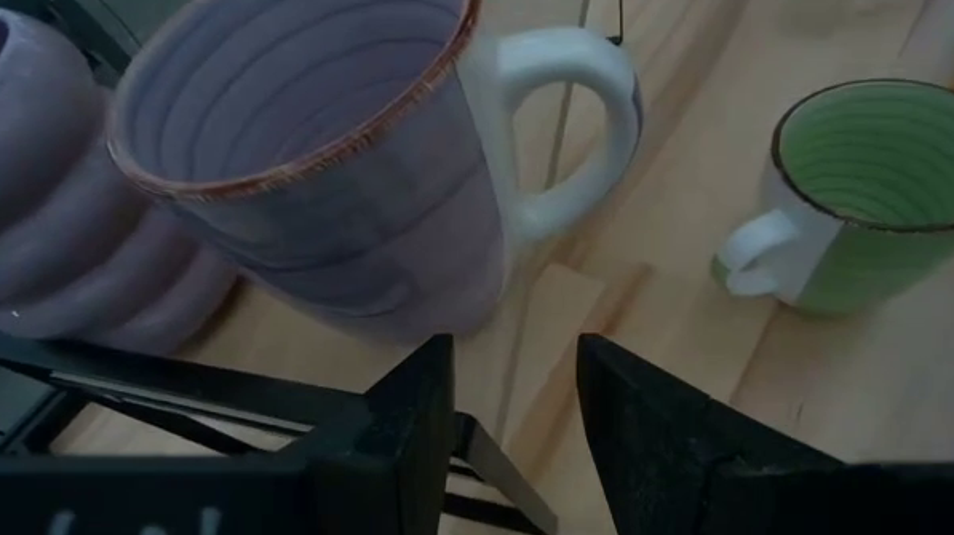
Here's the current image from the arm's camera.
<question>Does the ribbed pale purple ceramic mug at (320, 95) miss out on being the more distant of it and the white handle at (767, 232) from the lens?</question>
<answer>Yes.</answer>
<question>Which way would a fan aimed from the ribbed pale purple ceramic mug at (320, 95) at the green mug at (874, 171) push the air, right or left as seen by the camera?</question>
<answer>Right.</answer>
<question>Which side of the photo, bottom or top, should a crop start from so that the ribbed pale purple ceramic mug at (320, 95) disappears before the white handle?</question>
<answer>Top.</answer>
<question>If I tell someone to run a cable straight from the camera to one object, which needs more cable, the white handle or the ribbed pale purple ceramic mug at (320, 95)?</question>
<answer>The white handle.</answer>
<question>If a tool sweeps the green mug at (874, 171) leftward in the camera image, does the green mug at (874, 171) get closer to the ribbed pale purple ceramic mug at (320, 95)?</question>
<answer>Yes.</answer>
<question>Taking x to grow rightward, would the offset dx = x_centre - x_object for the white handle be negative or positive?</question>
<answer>Negative.</answer>
